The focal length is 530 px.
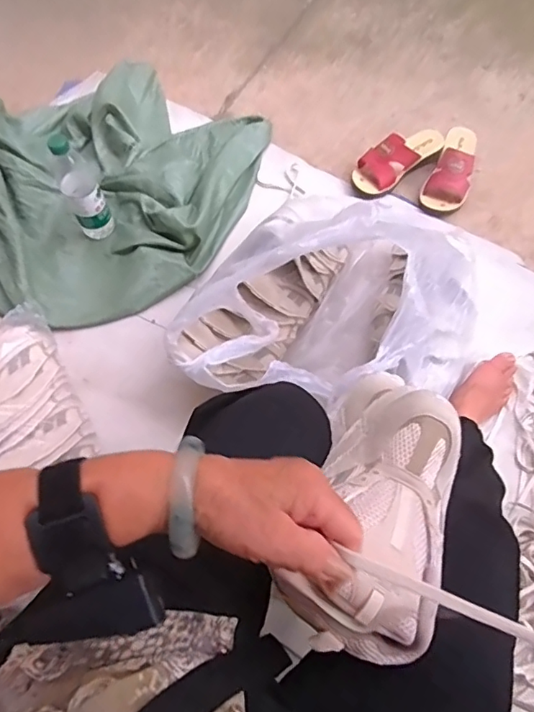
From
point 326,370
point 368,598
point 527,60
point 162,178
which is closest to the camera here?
point 368,598

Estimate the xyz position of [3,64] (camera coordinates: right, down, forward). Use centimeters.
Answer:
(-64.4, -71.2, 129.1)

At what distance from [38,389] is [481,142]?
1.047 meters

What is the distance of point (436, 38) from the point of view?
1.336 m

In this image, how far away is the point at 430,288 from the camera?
0.694 metres

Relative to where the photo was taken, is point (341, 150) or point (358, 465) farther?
point (341, 150)

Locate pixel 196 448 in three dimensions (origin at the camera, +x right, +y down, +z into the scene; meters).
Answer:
(-0.041, 0.053, 0.304)

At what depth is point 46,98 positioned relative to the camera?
1.220 m

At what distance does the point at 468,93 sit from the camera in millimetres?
1250

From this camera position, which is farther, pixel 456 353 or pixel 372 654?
pixel 456 353

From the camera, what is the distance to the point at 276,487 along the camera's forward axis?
11.21 inches

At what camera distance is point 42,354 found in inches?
31.81

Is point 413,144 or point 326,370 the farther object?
point 413,144

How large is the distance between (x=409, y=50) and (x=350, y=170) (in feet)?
1.519

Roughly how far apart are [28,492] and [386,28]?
146.6cm

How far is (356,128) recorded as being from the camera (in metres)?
1.181

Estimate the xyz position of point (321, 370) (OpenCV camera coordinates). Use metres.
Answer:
(0.089, 0.023, 0.868)

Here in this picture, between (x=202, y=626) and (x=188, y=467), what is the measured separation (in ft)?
0.554

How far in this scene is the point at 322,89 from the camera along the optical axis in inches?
48.74

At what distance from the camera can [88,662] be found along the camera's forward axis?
349mm

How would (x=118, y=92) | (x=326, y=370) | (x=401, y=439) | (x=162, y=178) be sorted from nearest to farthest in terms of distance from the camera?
(x=401, y=439) < (x=326, y=370) < (x=162, y=178) < (x=118, y=92)

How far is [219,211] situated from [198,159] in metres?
0.133

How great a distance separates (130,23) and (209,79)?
0.977 feet
